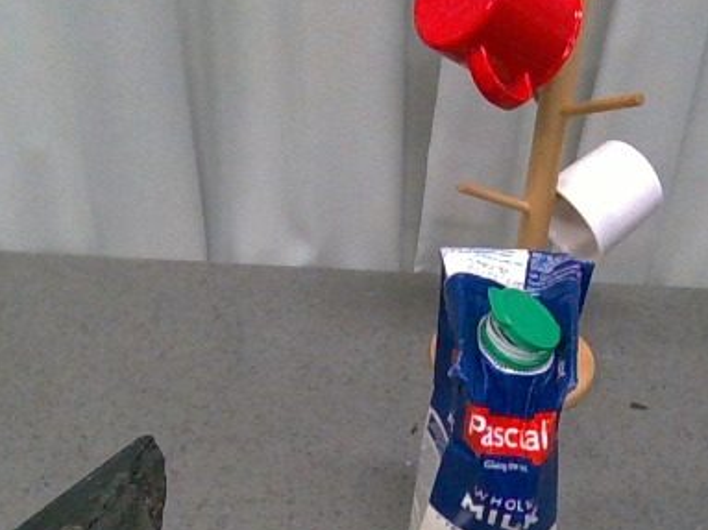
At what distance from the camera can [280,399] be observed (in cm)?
54.1

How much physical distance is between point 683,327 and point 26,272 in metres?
0.599

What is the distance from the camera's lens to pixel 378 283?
69.4 cm

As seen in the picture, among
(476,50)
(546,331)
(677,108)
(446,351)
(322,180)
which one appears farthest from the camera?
(322,180)

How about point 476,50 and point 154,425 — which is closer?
point 476,50

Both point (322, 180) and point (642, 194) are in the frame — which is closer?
point (642, 194)

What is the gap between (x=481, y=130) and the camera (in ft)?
2.056

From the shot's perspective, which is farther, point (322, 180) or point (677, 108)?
point (322, 180)

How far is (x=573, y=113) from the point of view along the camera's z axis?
18.41 inches

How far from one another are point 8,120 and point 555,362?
1.874ft

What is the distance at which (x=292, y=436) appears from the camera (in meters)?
0.507

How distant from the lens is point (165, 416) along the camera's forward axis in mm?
525

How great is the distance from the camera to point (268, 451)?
49.3cm

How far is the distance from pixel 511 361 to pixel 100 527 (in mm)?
218

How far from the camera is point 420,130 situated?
2.153ft

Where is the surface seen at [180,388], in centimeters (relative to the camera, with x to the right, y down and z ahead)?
(-12.9, 9.3, 55.3)

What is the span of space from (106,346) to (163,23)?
266mm

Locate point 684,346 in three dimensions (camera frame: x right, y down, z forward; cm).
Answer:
(28.5, 6.9, 61.6)

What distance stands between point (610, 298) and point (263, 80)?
37.0 cm

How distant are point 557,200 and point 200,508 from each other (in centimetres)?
32.6

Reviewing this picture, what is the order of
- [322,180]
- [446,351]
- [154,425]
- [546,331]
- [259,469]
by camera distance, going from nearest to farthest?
1. [546,331]
2. [446,351]
3. [259,469]
4. [154,425]
5. [322,180]

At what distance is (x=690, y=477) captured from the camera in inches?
18.79

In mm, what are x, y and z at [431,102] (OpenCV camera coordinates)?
(67, -139, 645)
